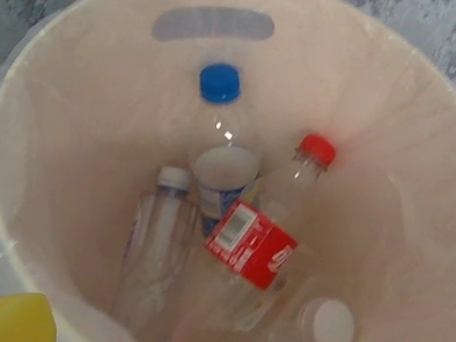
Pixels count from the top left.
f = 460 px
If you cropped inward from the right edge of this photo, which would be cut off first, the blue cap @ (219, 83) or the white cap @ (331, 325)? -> the white cap
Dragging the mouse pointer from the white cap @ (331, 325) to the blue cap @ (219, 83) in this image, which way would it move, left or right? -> left
